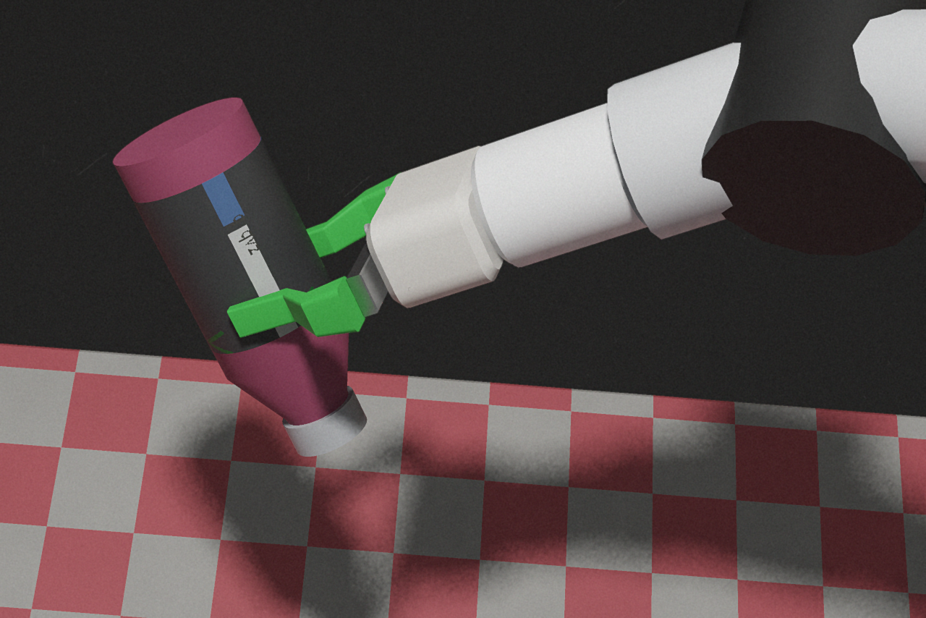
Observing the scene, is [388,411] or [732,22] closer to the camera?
[388,411]

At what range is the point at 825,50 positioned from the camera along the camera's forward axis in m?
0.57

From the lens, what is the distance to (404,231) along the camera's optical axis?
625 mm

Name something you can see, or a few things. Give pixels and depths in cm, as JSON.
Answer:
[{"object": "bottle", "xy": [241, 257], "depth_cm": 64.8}]

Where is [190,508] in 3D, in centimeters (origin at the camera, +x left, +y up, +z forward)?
(14.0, -10.2, 93.2)

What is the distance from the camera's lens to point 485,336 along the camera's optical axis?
1.99m

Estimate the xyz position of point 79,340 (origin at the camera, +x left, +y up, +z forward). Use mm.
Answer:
(413, -34, 1956)

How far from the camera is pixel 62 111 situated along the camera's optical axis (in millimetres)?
2100

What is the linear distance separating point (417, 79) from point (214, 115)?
1.51 meters

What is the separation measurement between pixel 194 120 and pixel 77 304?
1.36 metres

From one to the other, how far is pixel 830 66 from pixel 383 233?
0.16 meters

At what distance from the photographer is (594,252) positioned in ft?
6.72

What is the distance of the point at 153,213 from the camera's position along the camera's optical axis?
25.44 inches

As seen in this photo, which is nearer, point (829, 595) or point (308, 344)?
point (308, 344)

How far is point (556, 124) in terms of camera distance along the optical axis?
628 millimetres

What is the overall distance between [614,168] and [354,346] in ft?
4.52

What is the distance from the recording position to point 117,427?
952 millimetres

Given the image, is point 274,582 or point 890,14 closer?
point 890,14
